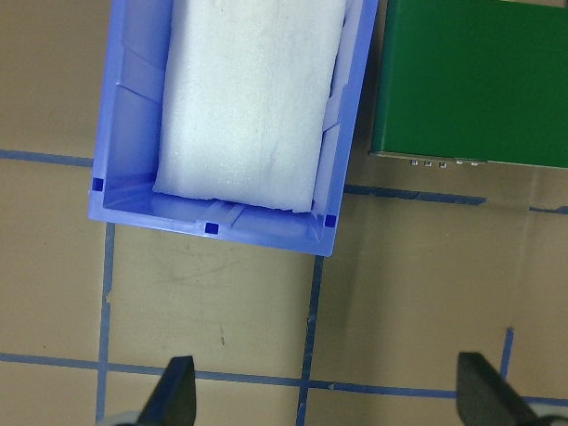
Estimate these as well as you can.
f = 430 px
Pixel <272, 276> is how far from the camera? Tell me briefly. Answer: Roughly 492 mm.
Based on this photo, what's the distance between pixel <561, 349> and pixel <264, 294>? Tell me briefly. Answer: 364 mm or so.
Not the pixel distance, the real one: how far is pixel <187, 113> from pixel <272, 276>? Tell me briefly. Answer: Roughly 200 mm.
